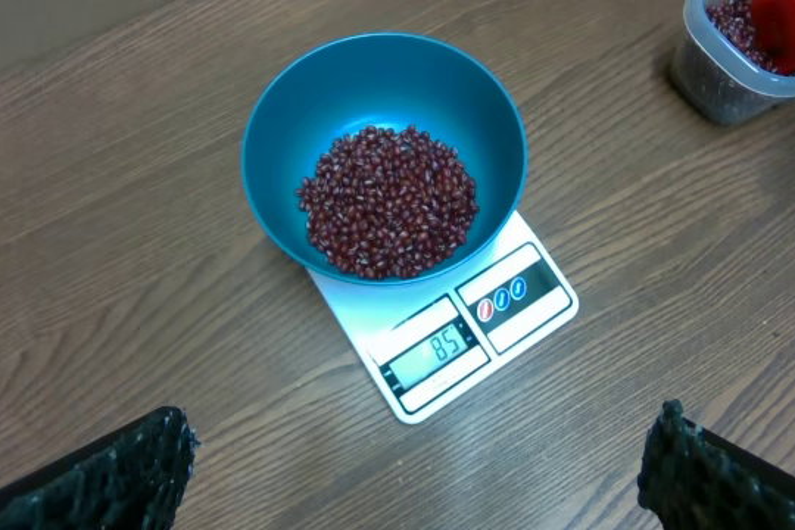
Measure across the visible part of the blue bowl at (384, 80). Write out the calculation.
True span ≈ 16.7 cm
Edge pixels: (242, 158), (527, 158)
Span in pixels = 527 - 242 = 285 px
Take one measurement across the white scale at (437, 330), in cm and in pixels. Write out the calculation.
True span ≈ 15.1 cm
Edge pixels: (357, 353), (536, 238)
Span in pixels = √((536 - 357)² + (353 - 238)²) = 213 px
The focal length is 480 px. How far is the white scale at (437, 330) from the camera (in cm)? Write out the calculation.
Depth = focal length · true span / span in pixels = 480 · 15.1 / 213 = 34.0 cm
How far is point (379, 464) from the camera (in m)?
0.320
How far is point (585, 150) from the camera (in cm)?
39.9
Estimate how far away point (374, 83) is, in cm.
33.5
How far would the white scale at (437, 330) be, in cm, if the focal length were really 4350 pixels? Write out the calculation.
Depth = focal length · true span / span in pixels = 4350 · 15.1 / 213 = 308.4 cm
